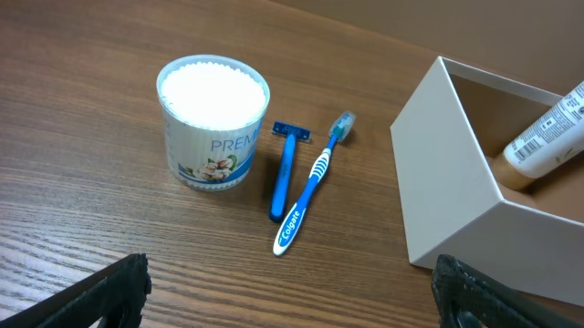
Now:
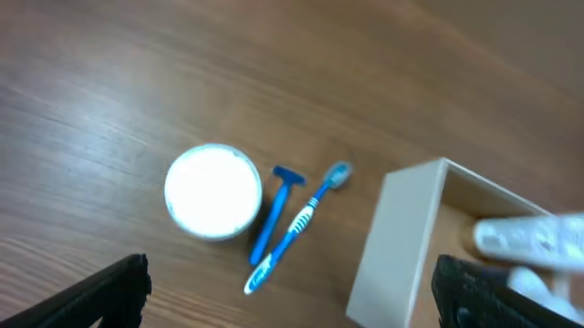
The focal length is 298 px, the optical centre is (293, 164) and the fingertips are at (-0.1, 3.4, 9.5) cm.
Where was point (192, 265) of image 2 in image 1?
[198, 229]
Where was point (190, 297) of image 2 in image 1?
[199, 270]
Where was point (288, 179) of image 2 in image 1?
[292, 132]
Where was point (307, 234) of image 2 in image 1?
[329, 184]
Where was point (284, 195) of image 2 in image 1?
[291, 149]
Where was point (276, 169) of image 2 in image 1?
[276, 125]
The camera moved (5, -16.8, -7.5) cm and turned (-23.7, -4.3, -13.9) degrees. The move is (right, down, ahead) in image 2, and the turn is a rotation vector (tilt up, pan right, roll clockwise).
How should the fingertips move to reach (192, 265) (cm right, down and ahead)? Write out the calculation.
Same point in image 1: (198, 229)
Lens distortion: small
Corrected for the turn = (198, 229) rotated by (23.7, 4.3, 13.9) degrees = (224, 83)
Parallax in y = 83 - 265 = -182 px
Pixels from centre = 83 - 164 = -81 px
Depth = (focal length · move down - pixels from centre · move ahead) / parallax = (298 · (-16.8) - (-81) · (-7.5)) / (-182) = (-5006.4 - 607.5) / (-182) = -5613.9 / (-182) = 30.8 cm
Right of the camera = (x - centre x) · depth / focal length = (192 - 293) · 30.8 / 298 = -10.4 cm
Down from the camera = (y - centre y) · depth / focal length = (265 - 164) · 30.8 / 298 = 10.4 cm
From the fingertips = (right, down, depth) - fingertips = (-10.4, 10.4, 30.8) - (-0.1, 3.4, 9.5) = (-10.3, 7.0, 21.3) cm
If I closed now, would that point be between the fingertips? no
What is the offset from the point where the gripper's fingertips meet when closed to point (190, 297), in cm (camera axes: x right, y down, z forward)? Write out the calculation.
Same point in image 1: (199, 270)
Lens distortion: small
Corrected for the turn = (199, 270) rotated by (23.7, 4.3, 13.9) degrees = (220, 122)
Parallax in y = 122 - 297 = -175 px
Pixels from centre = 122 - 164 = -42 px
Depth = (focal length · move down - pixels from centre · move ahead) / parallax = (298 · (-16.8) - (-42) · (-7.5)) / (-175) = (-5006.4 - 315) / (-175) = -5321.4 / (-175) = 30.4 cm
Right of the camera ≈ -10.6 cm
Down from the camera ≈ 13.7 cm
From the fingertips = (right, down, depth) - fingertips = (-10.6, 13.7, 30.4) - (-0.1, 3.4, 9.5) = (-10.5, 10.3, 20.9) cm
If I closed now, would that point be between the fingertips? no
